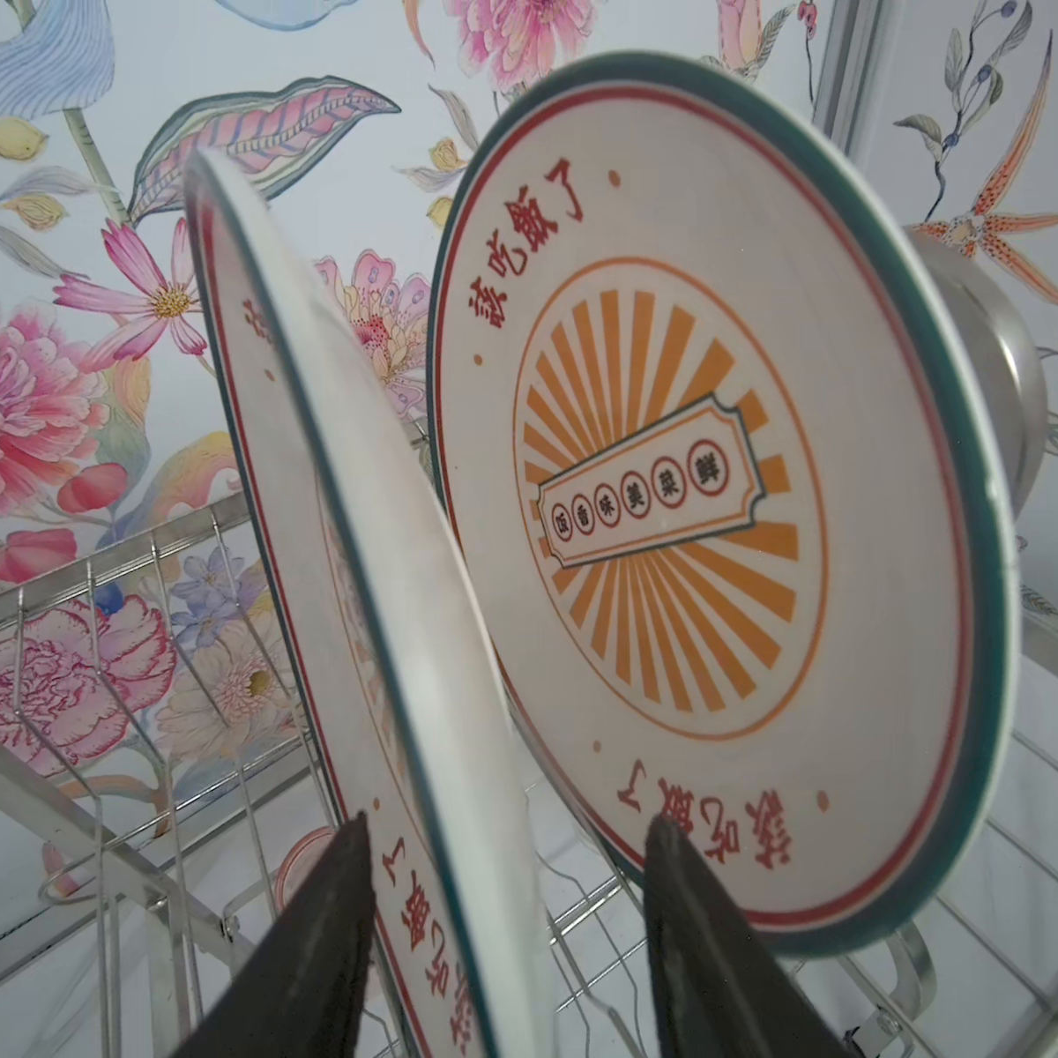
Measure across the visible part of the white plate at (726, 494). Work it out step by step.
Real span ~ 16.3 cm
Edges: (577, 65), (882, 934)
Span in the image = sqrt((882 - 577)**2 + (934 - 65)**2) = 921 px
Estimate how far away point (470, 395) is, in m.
0.22
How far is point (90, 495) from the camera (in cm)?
37.0
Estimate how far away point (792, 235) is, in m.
0.10
